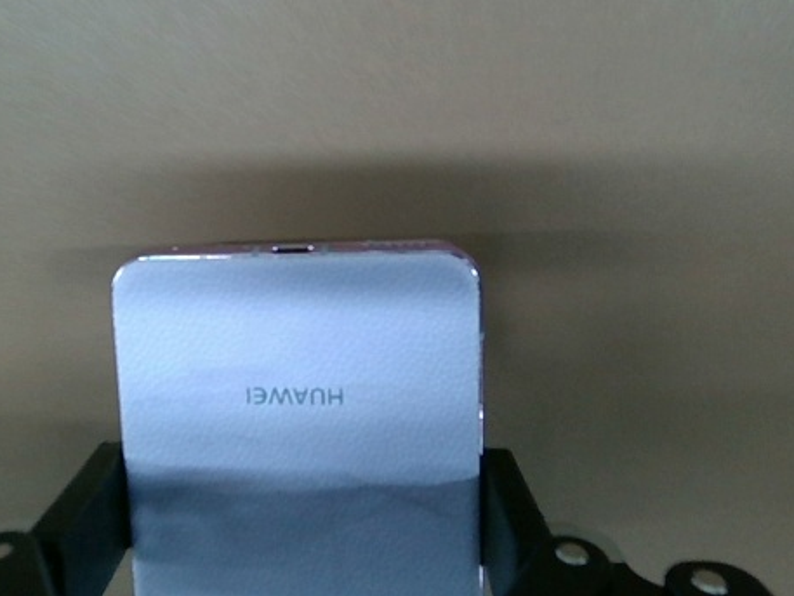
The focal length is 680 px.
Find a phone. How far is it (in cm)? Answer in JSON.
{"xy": [301, 377], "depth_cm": 13.7}
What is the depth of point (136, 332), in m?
0.137
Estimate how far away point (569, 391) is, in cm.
18.3
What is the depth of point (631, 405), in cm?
18.5
